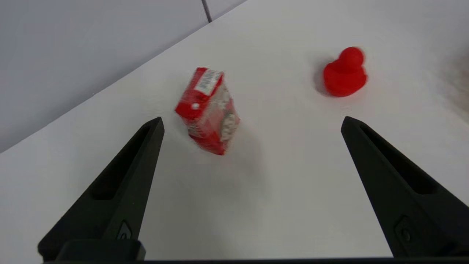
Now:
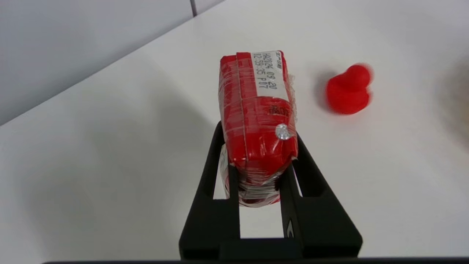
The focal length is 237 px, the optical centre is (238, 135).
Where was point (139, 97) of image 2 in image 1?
[160, 91]
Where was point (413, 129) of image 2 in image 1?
[412, 107]
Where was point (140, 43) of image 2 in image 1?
[163, 48]
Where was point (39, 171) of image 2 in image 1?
[82, 150]
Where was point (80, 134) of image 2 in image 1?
[113, 121]
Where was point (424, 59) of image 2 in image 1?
[428, 41]
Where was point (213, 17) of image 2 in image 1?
[224, 21]
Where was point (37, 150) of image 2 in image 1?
[82, 135]
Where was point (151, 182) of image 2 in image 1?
[167, 158]
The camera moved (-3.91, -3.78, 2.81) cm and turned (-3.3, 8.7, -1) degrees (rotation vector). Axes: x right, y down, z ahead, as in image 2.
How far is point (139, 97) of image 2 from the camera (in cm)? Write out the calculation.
Match in image 1: (160, 91)
Lens distortion: small
With the camera's turn undone = (160, 91) rotated by (3.3, -8.7, 1) degrees = (117, 71)
Shift in y = 71 - 97 = -26 px
Pixels from centre = 71 - 135 = -64 px
Depth = (focal length * move down - pixels from centre * move ahead) / shift = (237 * (-3.78) - (-64) * 2.81) / (-26) = (-895.86 - (-179.84)) / (-26) = -716.02 / (-26) = 27.5 cm
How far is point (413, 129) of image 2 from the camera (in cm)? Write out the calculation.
Match in image 1: (412, 107)
Lens distortion: small
With the camera's turn undone = (412, 107) rotated by (3.3, -8.7, 1) degrees = (363, 99)
Shift in x = 363 - 413 = -50 px
Pixels from centre = 363 - 238 = 125 px
Depth = (focal length * move right - pixels from centre * move ahead) / shift = (237 * (-3.91) - 125 * 2.81) / (-50) = (-926.67 - 351.25) / (-50) = -1277.92 / (-50) = 25.6 cm
